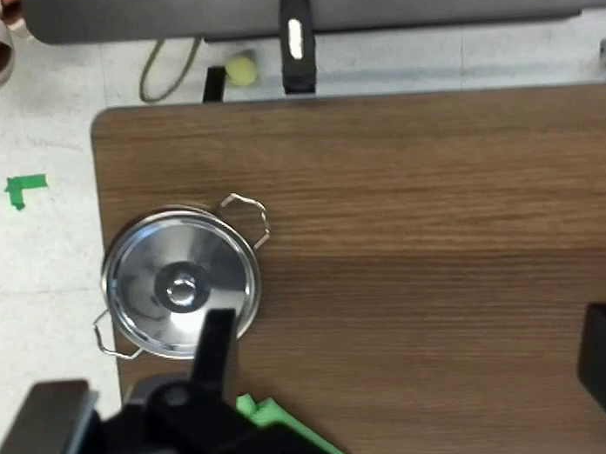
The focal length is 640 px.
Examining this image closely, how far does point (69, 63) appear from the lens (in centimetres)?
115.9

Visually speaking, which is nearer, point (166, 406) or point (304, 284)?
point (166, 406)

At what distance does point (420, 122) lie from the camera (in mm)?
423

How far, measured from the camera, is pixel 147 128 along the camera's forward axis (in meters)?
0.43

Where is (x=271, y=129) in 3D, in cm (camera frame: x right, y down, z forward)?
(-2.1, -6.5, 42.9)

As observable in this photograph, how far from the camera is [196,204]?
1.439 feet

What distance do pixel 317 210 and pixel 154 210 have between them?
0.366 feet

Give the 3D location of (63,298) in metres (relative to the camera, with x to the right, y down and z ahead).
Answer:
(-0.467, 0.141, 1.247)

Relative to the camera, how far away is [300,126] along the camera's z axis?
428 millimetres

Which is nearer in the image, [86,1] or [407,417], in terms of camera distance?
[86,1]

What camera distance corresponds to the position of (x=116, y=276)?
41.2cm

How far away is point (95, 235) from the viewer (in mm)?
1219

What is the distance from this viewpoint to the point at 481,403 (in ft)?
1.48

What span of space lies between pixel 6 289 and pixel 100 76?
17.86 inches

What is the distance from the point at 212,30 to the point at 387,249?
0.18 metres

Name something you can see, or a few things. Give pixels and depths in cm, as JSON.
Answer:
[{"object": "brown wood-grain table", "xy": [446, 207], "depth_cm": 43.0}]

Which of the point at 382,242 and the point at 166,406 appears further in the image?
the point at 382,242

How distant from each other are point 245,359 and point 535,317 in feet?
0.67
